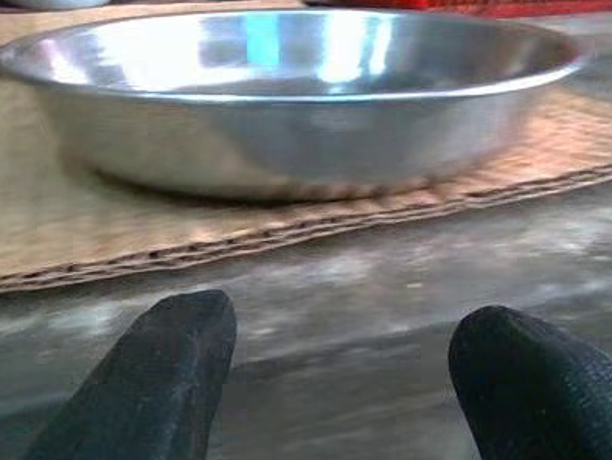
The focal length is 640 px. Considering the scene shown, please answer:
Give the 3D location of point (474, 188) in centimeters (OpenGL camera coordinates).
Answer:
(4.3, 1.0, -16.2)

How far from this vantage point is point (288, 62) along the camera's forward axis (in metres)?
0.243

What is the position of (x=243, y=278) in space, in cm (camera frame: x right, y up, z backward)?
(-1.4, -1.1, -14.0)

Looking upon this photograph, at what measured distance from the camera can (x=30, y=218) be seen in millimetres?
152

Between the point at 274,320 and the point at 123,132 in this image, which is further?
the point at 123,132

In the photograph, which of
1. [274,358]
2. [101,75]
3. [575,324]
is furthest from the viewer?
[101,75]

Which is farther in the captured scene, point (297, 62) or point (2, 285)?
point (297, 62)

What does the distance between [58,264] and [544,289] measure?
107mm

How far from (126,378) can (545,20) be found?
48.7 centimetres

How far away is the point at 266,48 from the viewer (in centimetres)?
24.7

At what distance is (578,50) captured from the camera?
0.594 feet

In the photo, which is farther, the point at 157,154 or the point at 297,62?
the point at 297,62

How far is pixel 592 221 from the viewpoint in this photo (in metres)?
0.166

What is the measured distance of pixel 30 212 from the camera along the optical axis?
0.156m

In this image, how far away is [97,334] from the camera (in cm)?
12.2

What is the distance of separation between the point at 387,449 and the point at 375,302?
1.50 inches

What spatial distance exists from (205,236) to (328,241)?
0.031m

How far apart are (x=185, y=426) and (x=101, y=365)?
0.017 m

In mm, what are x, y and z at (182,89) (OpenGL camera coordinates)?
(-45, 52, -236)

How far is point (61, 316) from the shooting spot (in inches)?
4.98

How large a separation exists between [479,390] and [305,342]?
0.043m

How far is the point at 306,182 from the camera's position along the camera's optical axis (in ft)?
0.496

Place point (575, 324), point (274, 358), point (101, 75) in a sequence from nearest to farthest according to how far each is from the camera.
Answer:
point (274, 358), point (575, 324), point (101, 75)
